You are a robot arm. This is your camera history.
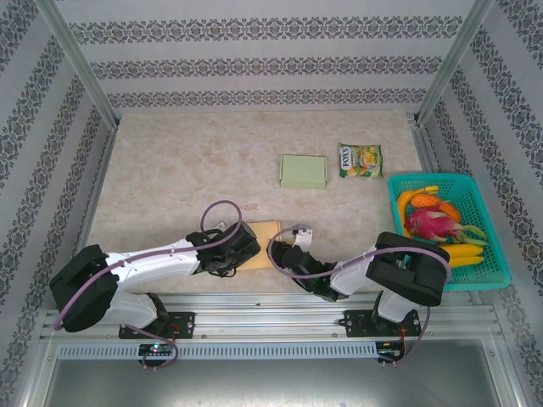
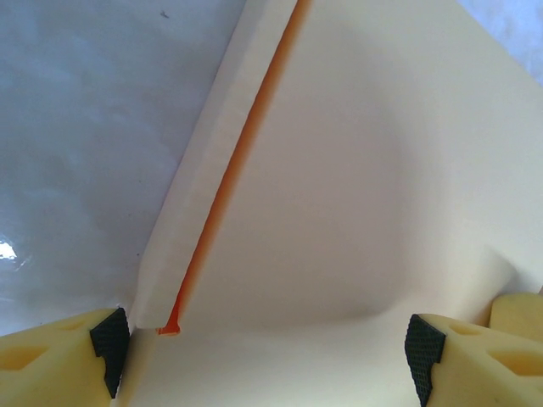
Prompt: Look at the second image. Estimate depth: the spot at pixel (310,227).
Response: 11.1cm

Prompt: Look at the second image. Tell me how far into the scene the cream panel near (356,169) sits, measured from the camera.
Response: 11.5cm

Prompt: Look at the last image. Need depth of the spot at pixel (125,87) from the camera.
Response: 9.7cm

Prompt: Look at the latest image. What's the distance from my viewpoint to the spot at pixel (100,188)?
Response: 10.0cm

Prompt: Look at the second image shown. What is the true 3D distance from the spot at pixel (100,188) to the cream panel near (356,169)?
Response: 8.3cm

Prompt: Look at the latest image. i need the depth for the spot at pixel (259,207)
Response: 10.3cm

